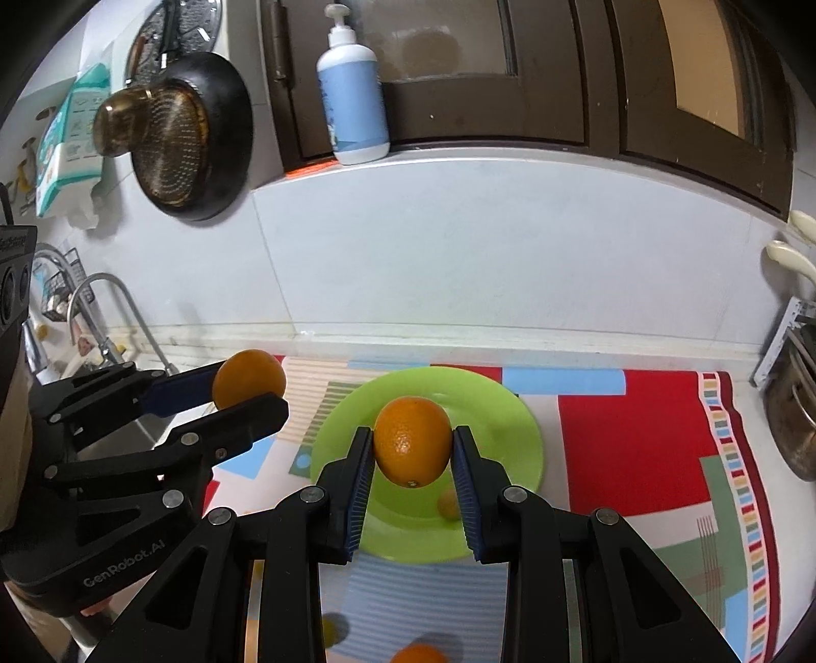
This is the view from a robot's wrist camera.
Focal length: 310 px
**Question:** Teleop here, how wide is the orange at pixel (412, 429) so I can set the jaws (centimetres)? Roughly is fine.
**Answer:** Best guess: 3 centimetres.

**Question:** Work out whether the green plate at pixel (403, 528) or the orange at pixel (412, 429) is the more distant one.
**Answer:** The green plate is the farther one.

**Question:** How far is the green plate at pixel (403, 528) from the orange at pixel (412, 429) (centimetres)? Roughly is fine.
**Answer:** Best guess: 17 centimetres.

